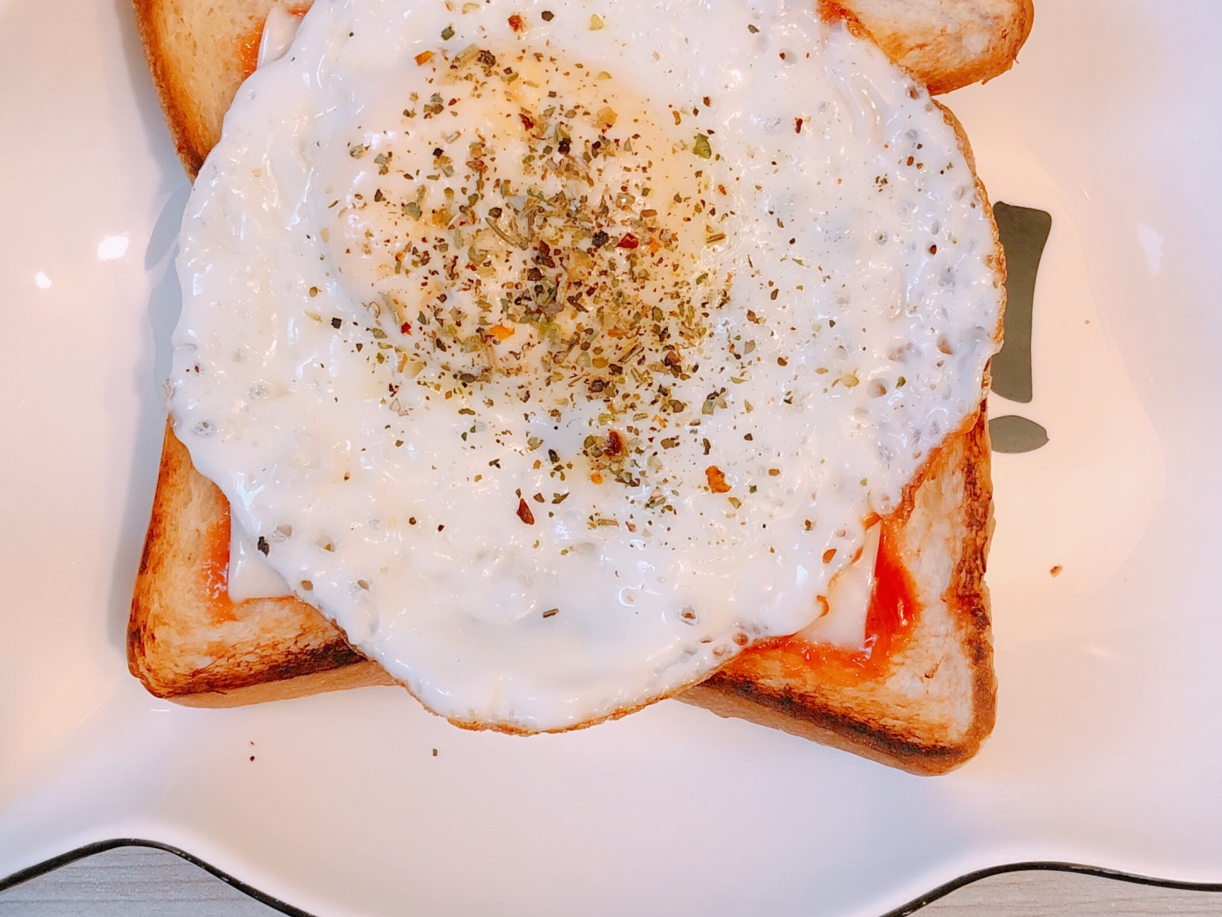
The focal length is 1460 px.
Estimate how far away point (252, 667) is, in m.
0.218
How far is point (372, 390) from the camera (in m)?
0.201
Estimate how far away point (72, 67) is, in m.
0.222
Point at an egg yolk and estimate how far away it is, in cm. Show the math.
Position in the image: (539, 232)
Edges: (372, 124), (699, 340)
Size in pixels = sqrt((699 - 372)**2 + (340 - 124)**2) = 392 px
True size ~ 5.2 cm
Distance from the camera = focal length * true size / size in pixels = 1460 * 5.2 / 392 = 19.4 cm
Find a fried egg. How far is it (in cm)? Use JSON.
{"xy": [576, 297], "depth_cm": 19.2}
